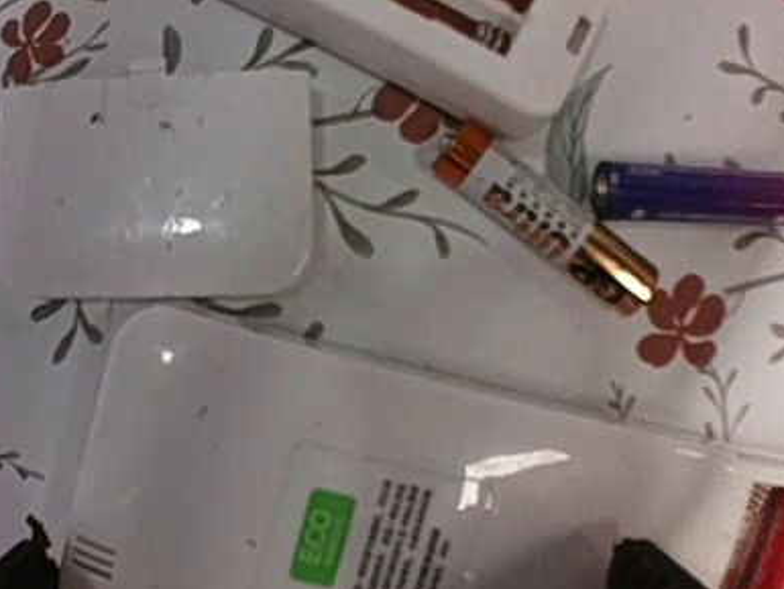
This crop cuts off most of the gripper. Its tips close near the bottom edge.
Determine if the gold battery at pixel (481,170) is positioned left of the end effector. Return a boolean.
false
Is the gripper going to be short of the gold battery at pixel (481,170) even after moving 2 centimetres in the direction it points? Return a boolean.
true
As seen by the hand camera, should the hand move up or down to line up on the gold battery at pixel (481,170)?
up
For alignment with the purple battery at pixel (644,192), what lateral step should the arm take in cm? Roughly is fine. Say it as you would aloud.
five centimetres to the right
Find the depth of the purple battery at pixel (644,192). Answer in cm. Roughly is fine. Say it as you would aloud.
eleven centimetres
Looking at the wrist camera feed, what's the up/down separation between the purple battery at pixel (644,192) and the gripper's pointing line in cm? Roughly is fine. Say it as you would aloud.
five centimetres up
